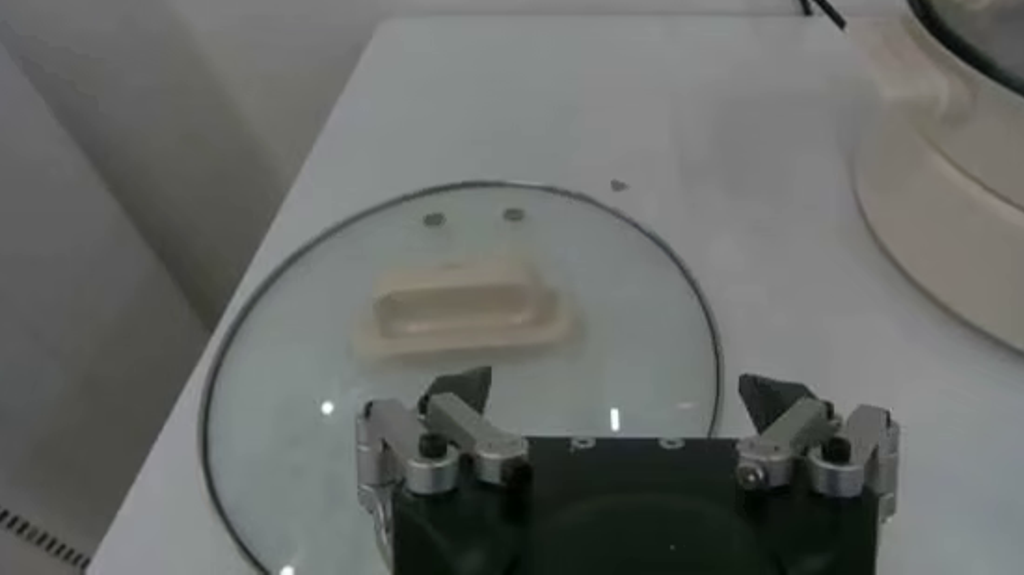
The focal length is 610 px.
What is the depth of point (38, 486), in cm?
58.1
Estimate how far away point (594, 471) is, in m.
0.154
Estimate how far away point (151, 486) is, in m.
0.301
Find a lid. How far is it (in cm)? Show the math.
Pixel: (503, 261)
Edges: (204, 462), (681, 261)
Size in the image = √((681 - 204)² + (462 - 261)²) = 518 px
Actual size ≈ 28.7 cm
Depth = focal length × actual size / size in the image = 610 × 28.7 / 518 = 33.8 cm
